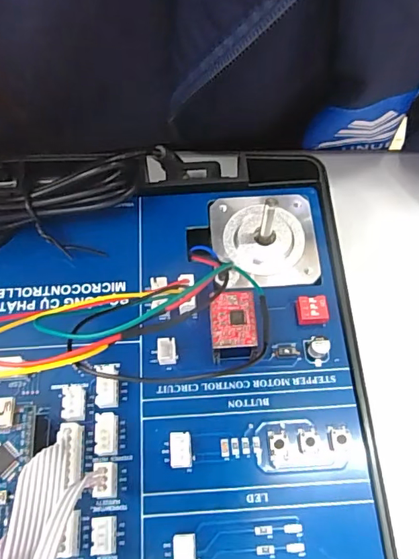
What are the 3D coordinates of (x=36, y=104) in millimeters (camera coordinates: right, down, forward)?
(-71, -71, 195)

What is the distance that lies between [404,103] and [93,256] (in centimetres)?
15.3

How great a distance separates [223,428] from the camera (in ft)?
0.507

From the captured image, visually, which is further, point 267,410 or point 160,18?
point 160,18

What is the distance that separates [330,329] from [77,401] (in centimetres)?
9.4

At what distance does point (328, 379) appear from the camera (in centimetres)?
16.3

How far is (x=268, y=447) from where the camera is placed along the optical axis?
0.151m

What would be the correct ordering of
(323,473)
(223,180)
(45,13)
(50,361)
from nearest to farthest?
(50,361) → (323,473) → (45,13) → (223,180)

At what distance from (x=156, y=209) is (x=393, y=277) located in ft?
0.431

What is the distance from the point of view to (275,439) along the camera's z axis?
150 mm

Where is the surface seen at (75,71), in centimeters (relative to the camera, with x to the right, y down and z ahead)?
(-5.4, -8.3, 19.2)

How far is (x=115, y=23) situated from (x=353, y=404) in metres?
0.164

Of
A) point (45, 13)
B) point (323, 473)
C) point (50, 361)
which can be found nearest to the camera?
point (50, 361)

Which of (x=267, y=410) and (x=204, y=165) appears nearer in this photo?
(x=267, y=410)

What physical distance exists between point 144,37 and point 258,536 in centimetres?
18.5

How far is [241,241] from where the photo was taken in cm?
18.7

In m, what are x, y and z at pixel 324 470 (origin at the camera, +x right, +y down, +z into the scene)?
(0.038, 0.063, 0.148)

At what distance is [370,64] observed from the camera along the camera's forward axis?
0.188m

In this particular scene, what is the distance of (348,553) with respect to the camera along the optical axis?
5.40 inches

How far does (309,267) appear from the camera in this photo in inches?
7.16

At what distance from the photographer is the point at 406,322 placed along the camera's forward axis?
0.770ft
